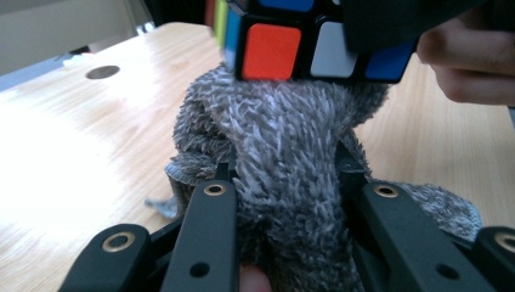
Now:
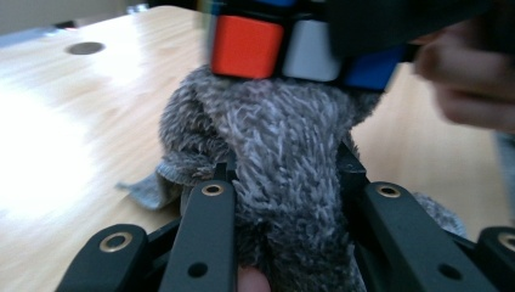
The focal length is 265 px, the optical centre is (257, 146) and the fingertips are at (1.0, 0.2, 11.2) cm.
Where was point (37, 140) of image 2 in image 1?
[68, 162]
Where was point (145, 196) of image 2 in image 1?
[169, 209]
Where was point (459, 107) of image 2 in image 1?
[463, 87]
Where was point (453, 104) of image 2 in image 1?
[457, 84]
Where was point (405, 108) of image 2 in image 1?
[417, 99]
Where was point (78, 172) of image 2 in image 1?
[107, 189]
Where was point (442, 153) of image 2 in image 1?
[458, 138]
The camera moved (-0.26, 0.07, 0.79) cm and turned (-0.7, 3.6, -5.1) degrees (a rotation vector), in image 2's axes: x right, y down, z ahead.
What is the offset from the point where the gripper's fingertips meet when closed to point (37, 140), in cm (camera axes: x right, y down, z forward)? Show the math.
Same point in image 1: (68, 162)
Lens distortion: small
Corrected for the turn = (68, 162) rotated by (0.7, -3.6, 5.1) degrees = (41, 141)
Disparity in x = 41 − 37 = 4 px, too small to triangulate
Depth ≈ 22.9 cm
Right of the camera ≈ -19.3 cm
Down from the camera ≈ -0.5 cm
Offset = (right, down, depth) − fingertips = (-19.3, -0.5, 22.9) − (1.0, 0.2, 11.2) = (-20.3, -0.7, 11.7) cm
Between the fingers? no
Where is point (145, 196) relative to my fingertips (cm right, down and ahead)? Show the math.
Same point in image 1: (169, 209)
Lens distortion: small
Corrected for the turn = (169, 209) rotated by (0.7, -3.6, 5.1) degrees = (145, 198)
Disparity in y = 198 − 196 = 2 px, too small to triangulate
Depth ≈ 18.7 cm
Right of the camera = (x − centre x) × depth / focal length = (145 − 257) × 18.7 / 265 = -7.9 cm
Down from the camera = (y − centre y) × depth / focal length = (196 − 146) × 18.7 / 265 = 3.5 cm
Offset = (right, down, depth) − fingertips = (-7.9, 3.5, 18.7) − (1.0, 0.2, 11.2) = (-8.9, 3.3, 7.5) cm
Between the fingers? no
